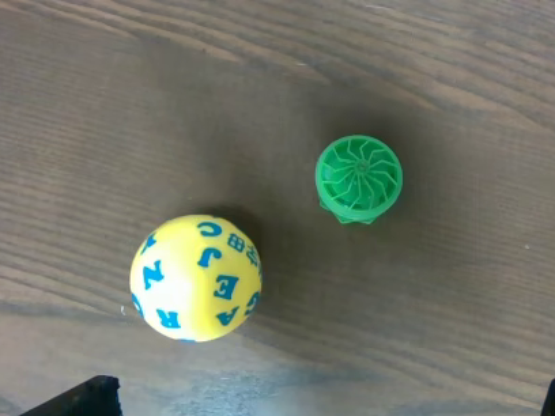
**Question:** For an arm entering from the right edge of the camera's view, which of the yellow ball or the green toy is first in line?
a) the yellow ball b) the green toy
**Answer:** b

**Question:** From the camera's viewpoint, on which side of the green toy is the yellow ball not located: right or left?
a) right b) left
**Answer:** a

